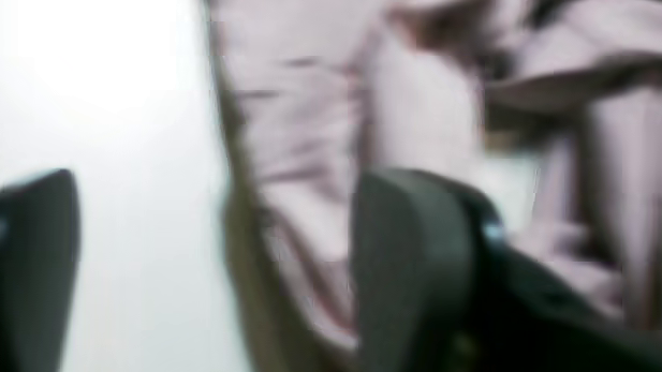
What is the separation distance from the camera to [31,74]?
16.4 cm

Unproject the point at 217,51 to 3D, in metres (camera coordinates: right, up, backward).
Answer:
(-0.038, 0.044, -0.193)

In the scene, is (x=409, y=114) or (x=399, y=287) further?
(x=409, y=114)

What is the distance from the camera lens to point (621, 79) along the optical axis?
256 millimetres

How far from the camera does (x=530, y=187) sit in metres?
0.242

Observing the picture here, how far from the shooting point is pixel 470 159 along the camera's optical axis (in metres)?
0.222

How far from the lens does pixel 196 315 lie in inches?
6.66

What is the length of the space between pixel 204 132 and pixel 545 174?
0.137 m

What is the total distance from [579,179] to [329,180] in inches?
4.27

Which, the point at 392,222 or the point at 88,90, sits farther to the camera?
the point at 88,90

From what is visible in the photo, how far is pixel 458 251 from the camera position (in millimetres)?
81

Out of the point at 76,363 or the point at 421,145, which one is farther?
the point at 421,145

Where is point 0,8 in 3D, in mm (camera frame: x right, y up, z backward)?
(-98, 53, -163)

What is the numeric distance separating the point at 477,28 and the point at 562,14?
0.140 ft

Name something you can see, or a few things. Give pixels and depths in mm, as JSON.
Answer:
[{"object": "bunched t-shirt", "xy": [598, 63], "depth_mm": 246}]

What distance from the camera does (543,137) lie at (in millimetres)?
251

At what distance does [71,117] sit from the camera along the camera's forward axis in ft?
0.546
